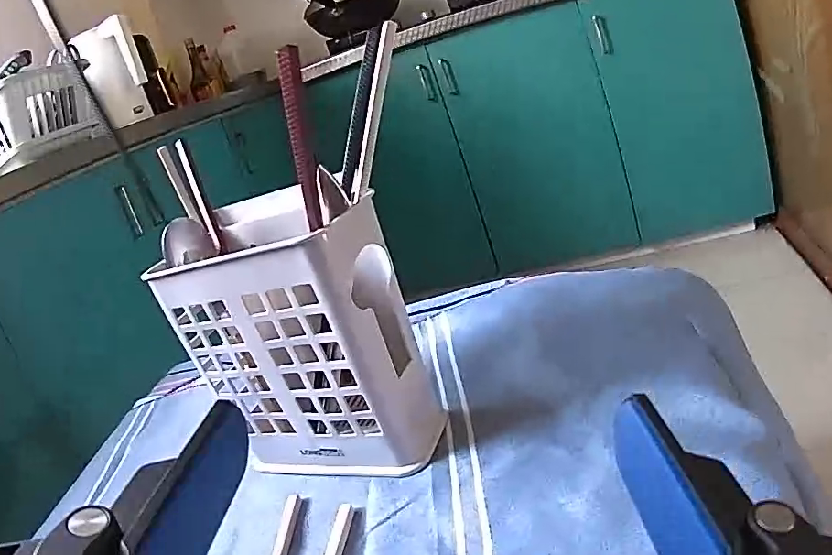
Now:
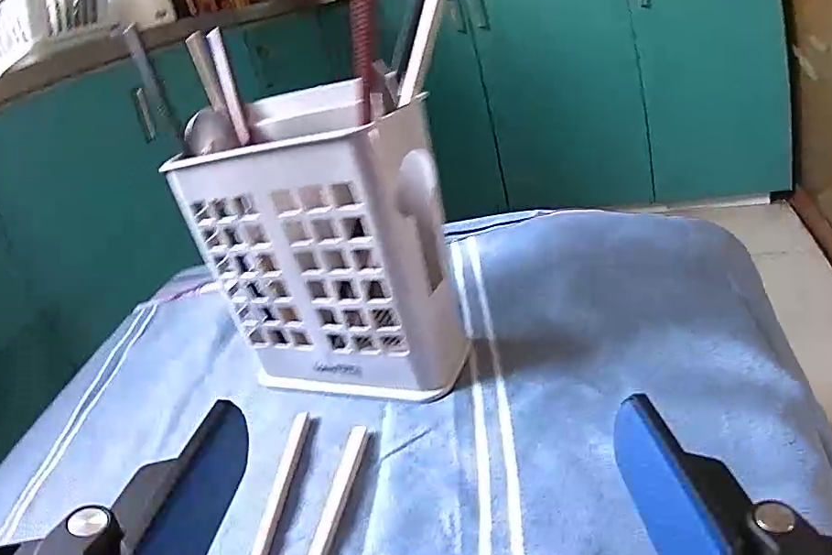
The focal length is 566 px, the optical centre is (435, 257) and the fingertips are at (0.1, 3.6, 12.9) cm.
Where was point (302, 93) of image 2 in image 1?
[263, 198]
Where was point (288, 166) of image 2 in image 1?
[253, 272]
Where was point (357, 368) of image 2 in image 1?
[339, 450]
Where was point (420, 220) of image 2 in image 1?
[379, 310]
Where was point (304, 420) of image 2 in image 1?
[296, 501]
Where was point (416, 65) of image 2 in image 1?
[363, 160]
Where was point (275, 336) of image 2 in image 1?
[262, 426]
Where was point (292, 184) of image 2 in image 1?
[258, 288]
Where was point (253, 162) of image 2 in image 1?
[221, 270]
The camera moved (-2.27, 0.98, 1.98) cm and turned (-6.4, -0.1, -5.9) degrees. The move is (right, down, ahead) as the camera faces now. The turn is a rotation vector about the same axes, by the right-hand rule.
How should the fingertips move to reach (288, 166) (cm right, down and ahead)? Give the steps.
In image 1: (253, 272)
Lens distortion: too large to triangulate
Estimated depth ≈ 25.8 cm
Right of the camera ≈ -6.9 cm
Down from the camera ≈ -4.3 cm
From the fingertips = (right, down, depth) - fingertips = (-6.9, -4.3, 25.8) - (0.1, 3.6, 12.9) = (-7.0, -7.9, 12.9) cm
If I closed now, would that point be between the fingertips? no
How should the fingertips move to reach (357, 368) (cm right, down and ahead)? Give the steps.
In image 1: (339, 450)
Lens distortion: too large to triangulate
Estimated depth ≈ 31.5 cm
Right of the camera ≈ -4.5 cm
Down from the camera ≈ 6.3 cm
From the fingertips = (right, down, depth) - fingertips = (-4.5, 6.3, 31.5) - (0.1, 3.6, 12.9) = (-4.6, 2.7, 18.6) cm
If I closed now, would that point be between the fingertips? no
